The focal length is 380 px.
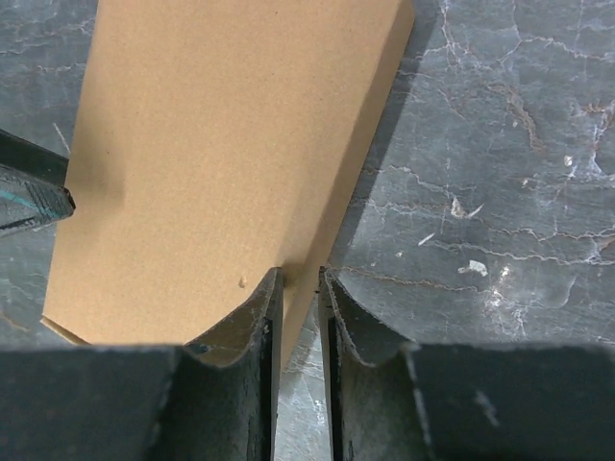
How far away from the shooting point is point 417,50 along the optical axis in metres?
0.152

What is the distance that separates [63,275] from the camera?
193mm

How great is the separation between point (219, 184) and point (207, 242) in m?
0.026

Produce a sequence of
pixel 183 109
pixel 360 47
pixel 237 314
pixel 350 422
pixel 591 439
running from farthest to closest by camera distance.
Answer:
1. pixel 183 109
2. pixel 360 47
3. pixel 237 314
4. pixel 350 422
5. pixel 591 439

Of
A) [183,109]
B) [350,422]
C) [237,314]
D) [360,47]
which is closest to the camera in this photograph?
[350,422]

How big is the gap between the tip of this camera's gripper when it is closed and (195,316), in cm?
5.5

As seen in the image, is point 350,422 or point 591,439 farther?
point 350,422

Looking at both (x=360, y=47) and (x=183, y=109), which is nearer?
(x=360, y=47)

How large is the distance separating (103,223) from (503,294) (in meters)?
0.181

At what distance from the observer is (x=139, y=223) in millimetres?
171

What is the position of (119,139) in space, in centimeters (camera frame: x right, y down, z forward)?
(-8.5, -4.2, 17.0)

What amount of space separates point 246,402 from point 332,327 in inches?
1.53

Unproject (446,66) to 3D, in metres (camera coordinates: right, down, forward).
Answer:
(0.056, -0.066, 0.149)

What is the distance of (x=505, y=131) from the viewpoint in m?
0.144

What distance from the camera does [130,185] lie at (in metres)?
0.171

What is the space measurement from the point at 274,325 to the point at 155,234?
0.306 feet

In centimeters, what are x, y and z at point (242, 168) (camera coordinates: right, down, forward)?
(-2.5, -2.5, 15.2)

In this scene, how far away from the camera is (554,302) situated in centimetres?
14.4

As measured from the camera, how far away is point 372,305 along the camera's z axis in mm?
172

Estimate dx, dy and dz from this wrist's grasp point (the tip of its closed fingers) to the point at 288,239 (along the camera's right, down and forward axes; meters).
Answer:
(-0.005, -0.015, 0.000)

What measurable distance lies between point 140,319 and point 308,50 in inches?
5.55

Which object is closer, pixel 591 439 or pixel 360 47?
pixel 591 439

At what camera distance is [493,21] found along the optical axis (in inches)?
5.54

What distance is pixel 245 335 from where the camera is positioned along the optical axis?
0.084 meters

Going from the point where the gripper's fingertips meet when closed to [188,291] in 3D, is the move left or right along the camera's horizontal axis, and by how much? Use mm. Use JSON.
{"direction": "left", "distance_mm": 50}

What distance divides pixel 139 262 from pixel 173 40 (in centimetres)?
9.9

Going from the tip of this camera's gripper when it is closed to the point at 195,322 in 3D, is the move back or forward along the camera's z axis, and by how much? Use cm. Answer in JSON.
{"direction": "forward", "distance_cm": 2.0}
